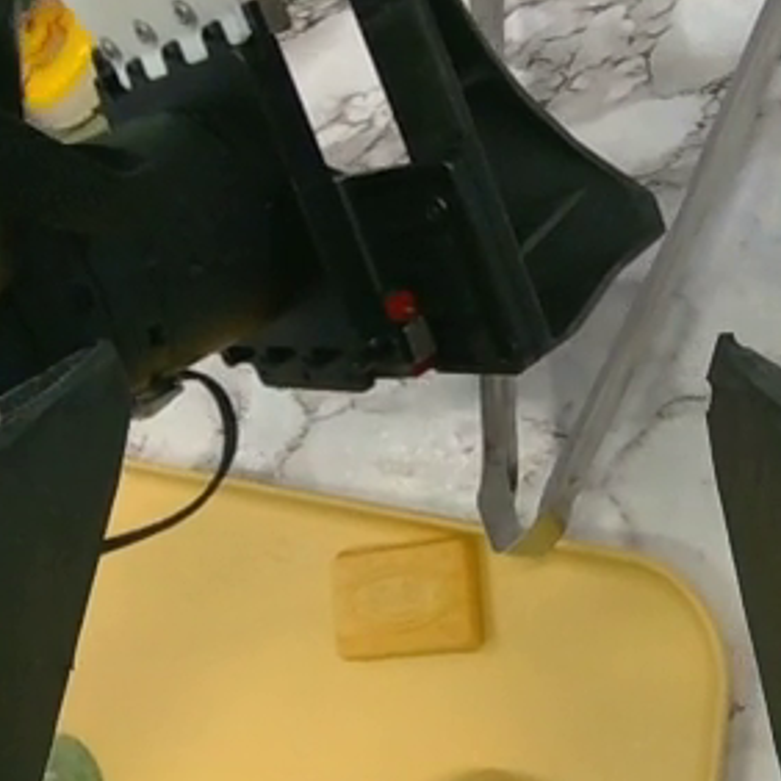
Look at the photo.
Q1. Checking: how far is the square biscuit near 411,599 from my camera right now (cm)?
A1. About 36.4 cm.

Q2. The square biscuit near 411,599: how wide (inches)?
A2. Around 1.4 in across.

